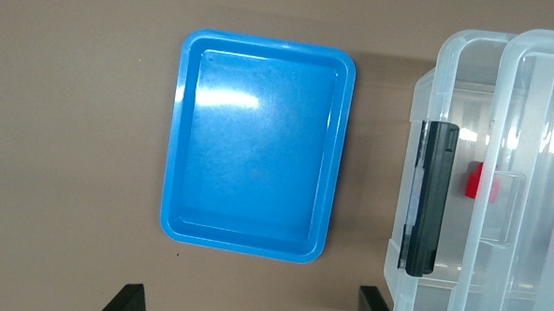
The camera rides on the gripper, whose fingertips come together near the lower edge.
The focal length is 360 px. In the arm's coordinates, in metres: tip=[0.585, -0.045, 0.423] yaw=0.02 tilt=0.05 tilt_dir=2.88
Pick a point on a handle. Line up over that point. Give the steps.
Handle: at (430, 199)
Spot straight below the gripper: (281, 189)
Error right in the image ≈ 0.173 m
Error up in the image ≈ 0.007 m (measured in the arm's xy plane; from this camera angle, the point appears below the landing spot)
Image right, in the arm's axes = (cos(yaw), sin(yaw)) = (cos(0.02), sin(0.02)) = (1.000, 0.020)
Image up, in the arm's axes = (-sin(yaw), cos(yaw)) = (-0.020, 1.000)
Move = error right × image right + error up × image up = 0.173 × (1.000, 0.020) + 0.007 × (-0.020, 1.000) = (0.173, 0.010) m
Target = tip + move = (0.585, -0.045) + (0.173, 0.010) = (0.758, -0.035) m
Length of the move = √(0.173² + 0.010²) = 0.173 m
Lined up before moving (within 0.02 m)? 0.173 ≥ 0.02, so no
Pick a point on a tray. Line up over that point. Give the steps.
Tray: at (253, 157)
Spot straight below the gripper: (281, 189)
Error right in the image ≈ -0.045 m
Error up in the image ≈ 0.052 m
Image right, in the arm's axes = (cos(yaw), sin(yaw)) = (cos(0.02), sin(0.02)) = (1.000, 0.020)
Image up, in the arm's axes = (-sin(yaw), cos(yaw)) = (-0.020, 1.000)
Move = error right × image right + error up × image up = -0.045 × (1.000, 0.020) + 0.052 × (-0.020, 1.000) = (-0.046, 0.051) m
Target = tip + move = (0.585, -0.045) + (-0.046, 0.051) = (0.539, 0.006) m
Length of the move = √((-0.046)² + 0.051²) = 0.069 m
Lined up before moving (within 0.02 m)? 0.069 ≥ 0.02, so no
